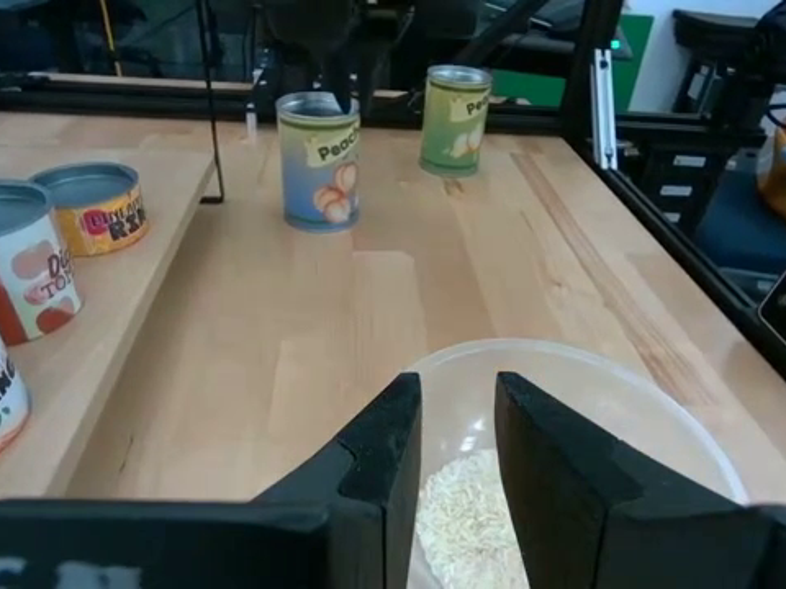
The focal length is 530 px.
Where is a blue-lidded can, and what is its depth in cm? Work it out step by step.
Position in the image: (320, 130)
Edges: (318, 92), (318, 231)
Size in pixels = 231 - 92 = 139 px
Physical size ≈ 11.3 cm
Depth = focal length × physical size / size in pixels = 530 × 11.3 / 139 = 43.1 cm
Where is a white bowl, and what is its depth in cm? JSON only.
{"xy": [614, 398], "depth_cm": 26.6}
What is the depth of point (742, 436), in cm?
30.2
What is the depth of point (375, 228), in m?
0.463
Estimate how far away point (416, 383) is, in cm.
10.1
